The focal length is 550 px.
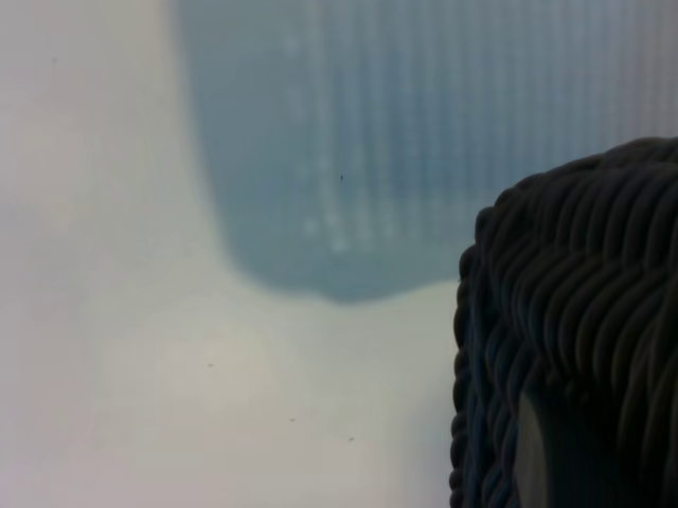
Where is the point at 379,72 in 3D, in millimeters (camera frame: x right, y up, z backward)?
(10, 51, -166)

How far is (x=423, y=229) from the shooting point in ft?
0.646

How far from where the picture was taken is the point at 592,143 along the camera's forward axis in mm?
195

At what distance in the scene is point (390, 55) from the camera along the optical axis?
164 millimetres

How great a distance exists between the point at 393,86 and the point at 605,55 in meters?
0.072

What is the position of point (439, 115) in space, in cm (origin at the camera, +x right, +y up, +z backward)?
(3.0, 4.1, -17.8)

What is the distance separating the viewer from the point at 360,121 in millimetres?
174

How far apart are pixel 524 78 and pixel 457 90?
0.91 inches

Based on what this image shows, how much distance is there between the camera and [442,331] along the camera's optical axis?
220 mm

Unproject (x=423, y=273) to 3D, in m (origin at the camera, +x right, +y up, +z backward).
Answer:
(0.029, -0.012, -0.206)

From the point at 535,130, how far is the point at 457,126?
0.029 m

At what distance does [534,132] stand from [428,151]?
0.124 ft

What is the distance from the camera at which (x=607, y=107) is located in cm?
19.1

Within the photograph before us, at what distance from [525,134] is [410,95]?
0.045m

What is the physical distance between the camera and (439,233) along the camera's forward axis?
0.195 m

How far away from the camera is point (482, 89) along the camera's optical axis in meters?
0.176

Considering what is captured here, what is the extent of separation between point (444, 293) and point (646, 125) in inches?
3.69

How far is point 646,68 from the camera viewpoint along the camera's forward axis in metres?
0.187
